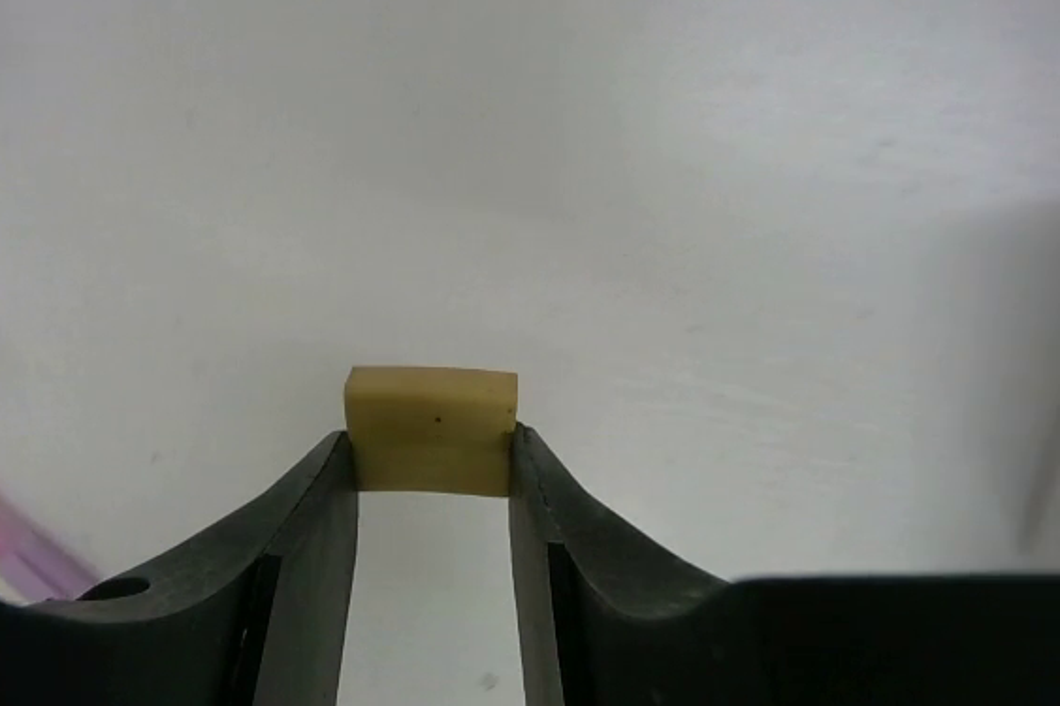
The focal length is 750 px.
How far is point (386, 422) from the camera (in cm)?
14.9
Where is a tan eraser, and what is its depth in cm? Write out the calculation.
Position in the image: (432, 413)
Endpoints: (426, 491), (431, 367)
Apparent span = sqrt((431 - 426)**2 + (491 - 367)**2) = 124 px
Actual span ~ 2.6 cm
Depth = focal length * actual span / apparent span = 750 * 2.6 / 124 = 15.7 cm
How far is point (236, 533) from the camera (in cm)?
9.2
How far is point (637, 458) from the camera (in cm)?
29.0
